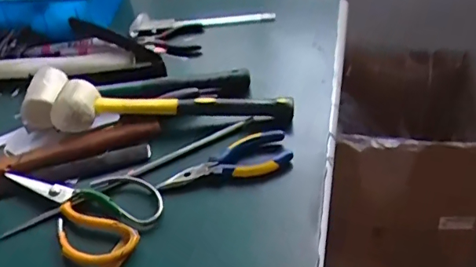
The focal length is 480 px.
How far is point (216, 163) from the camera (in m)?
0.52
